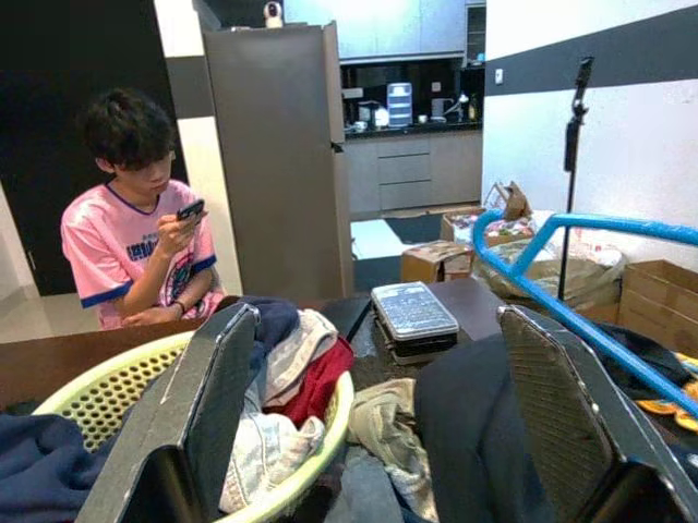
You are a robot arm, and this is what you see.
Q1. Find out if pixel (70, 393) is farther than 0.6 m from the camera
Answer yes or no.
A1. No

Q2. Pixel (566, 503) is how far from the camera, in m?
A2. Roughly 0.079 m

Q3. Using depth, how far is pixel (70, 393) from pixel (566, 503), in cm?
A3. Roughly 52.3 cm

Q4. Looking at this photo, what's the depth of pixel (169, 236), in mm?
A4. Roughly 1063 mm

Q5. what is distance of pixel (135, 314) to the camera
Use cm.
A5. Roughly 119.7 cm

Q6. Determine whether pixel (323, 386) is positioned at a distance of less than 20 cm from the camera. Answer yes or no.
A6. No

